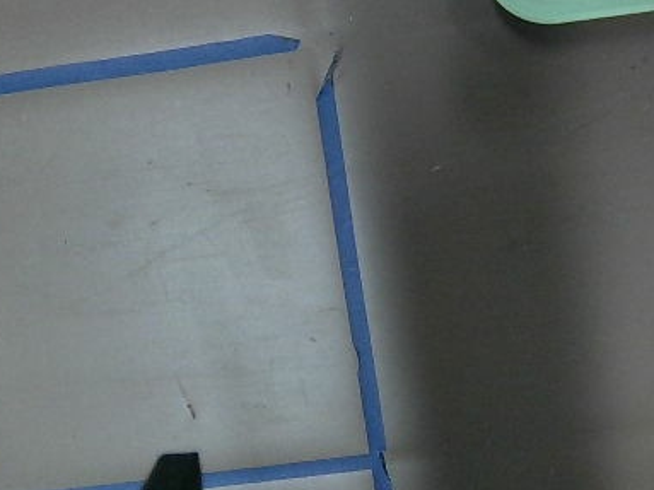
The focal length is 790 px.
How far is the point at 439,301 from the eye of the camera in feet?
1.424

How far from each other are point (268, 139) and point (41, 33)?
128mm

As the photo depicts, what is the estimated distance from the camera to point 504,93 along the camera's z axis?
0.402 metres

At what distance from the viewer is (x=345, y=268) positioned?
1.419ft

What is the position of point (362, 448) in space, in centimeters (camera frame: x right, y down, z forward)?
(2.1, 11.7, 46.0)

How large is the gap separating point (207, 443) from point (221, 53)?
8.74 inches

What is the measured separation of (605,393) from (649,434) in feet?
0.119

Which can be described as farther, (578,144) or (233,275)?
(233,275)

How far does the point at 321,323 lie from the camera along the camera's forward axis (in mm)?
442

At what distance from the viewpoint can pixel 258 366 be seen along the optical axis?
17.78 inches

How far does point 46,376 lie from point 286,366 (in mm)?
137

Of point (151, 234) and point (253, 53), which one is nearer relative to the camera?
point (253, 53)

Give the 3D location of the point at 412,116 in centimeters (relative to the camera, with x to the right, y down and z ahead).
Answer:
(4.5, -6.7, 40.9)

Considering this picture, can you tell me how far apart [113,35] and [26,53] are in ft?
0.155

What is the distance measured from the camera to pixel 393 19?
1.302 ft

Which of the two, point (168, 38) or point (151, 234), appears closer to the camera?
point (168, 38)

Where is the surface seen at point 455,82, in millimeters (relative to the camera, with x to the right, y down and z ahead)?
(66, -84, 403)

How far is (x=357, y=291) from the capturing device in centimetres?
43.6

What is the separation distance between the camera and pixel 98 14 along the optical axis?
40.6cm

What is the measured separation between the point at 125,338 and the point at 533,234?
0.234 m

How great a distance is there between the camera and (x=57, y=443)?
47.3 centimetres
